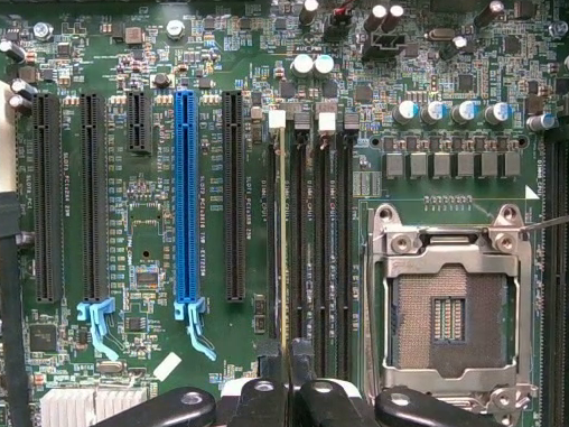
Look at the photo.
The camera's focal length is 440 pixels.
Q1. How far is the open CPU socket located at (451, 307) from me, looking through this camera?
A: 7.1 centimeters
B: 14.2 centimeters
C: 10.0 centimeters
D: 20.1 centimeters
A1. D

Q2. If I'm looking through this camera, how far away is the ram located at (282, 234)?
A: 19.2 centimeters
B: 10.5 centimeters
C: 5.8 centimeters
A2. A

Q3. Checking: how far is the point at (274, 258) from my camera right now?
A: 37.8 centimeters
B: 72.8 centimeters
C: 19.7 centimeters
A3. C

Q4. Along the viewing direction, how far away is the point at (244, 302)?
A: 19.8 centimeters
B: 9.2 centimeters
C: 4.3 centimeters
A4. A

